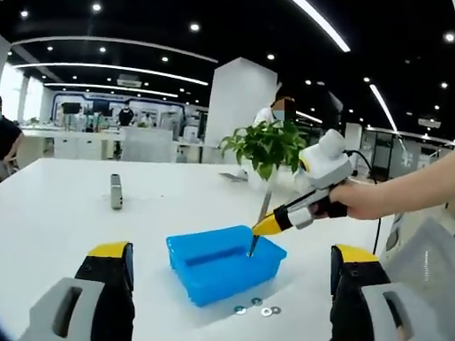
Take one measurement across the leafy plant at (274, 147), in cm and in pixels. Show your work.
Physical size ≈ 32.8 cm
Opposite edges: (235, 158), (304, 140)
Apparent size = √((304 − 235)² + (158 − 140)²) = 71 px
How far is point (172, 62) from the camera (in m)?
3.877
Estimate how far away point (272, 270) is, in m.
0.262
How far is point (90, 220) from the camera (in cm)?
32.2
